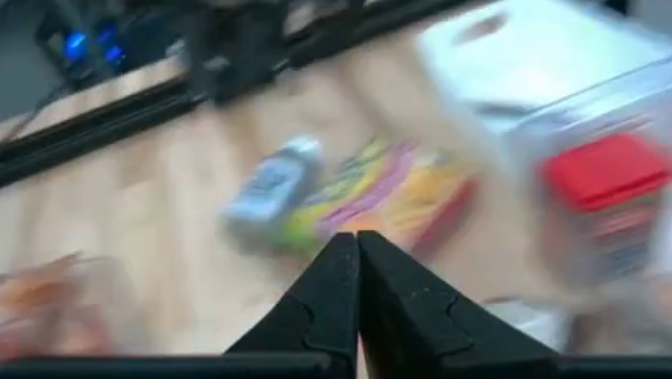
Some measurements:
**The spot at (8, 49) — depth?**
Maybe 3.38 metres.

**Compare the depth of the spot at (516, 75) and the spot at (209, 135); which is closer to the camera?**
The spot at (516, 75), I think.

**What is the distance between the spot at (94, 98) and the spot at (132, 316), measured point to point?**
About 0.41 metres, straight-line.

